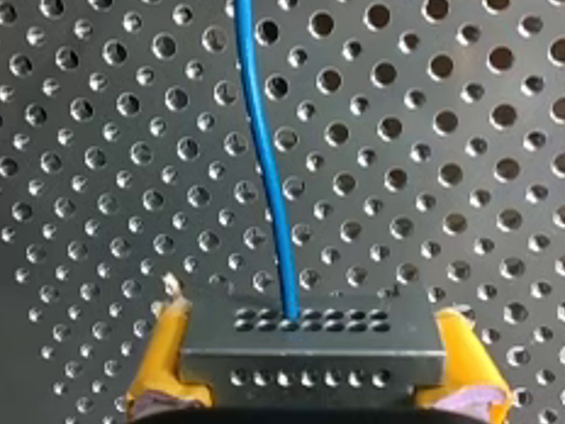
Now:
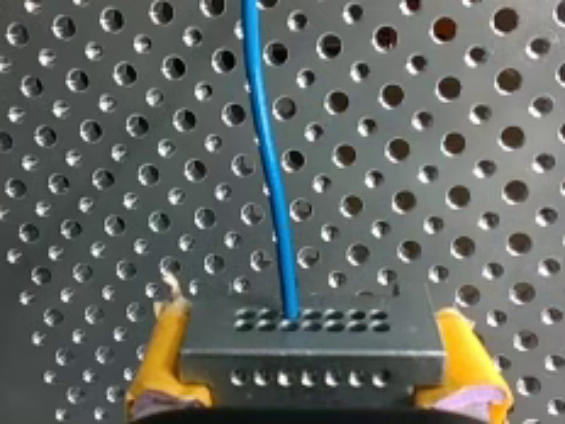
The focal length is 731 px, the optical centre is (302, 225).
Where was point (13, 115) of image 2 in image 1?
out of view
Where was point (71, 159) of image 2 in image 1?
[33, 38]
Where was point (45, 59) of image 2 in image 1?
out of view
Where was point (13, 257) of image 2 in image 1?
out of view
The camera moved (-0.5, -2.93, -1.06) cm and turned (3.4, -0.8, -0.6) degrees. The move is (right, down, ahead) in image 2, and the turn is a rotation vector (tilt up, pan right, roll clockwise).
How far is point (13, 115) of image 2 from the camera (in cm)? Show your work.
In image 1: out of view, so can't triangulate
Depth by eye ~ 29.7 cm
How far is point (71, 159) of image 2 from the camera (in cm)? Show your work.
In image 1: (33, 38)
Lens distortion: small
Without the rotation = (33, 38) rotated by (-3.4, 0.8, 0.6) degrees = (50, 82)
Shift in y = 82 - 159 = -77 px
Pixels from centre = 82 - 225 = -143 px
Depth = (focal length * move down - pixels from centre * move ahead) / shift = (731 * (-2.93) - (-143) * (-1.06)) / (-77) = (-2141.83 - 151.58) / (-77) = -2293.41 / (-77) = 29.8 cm
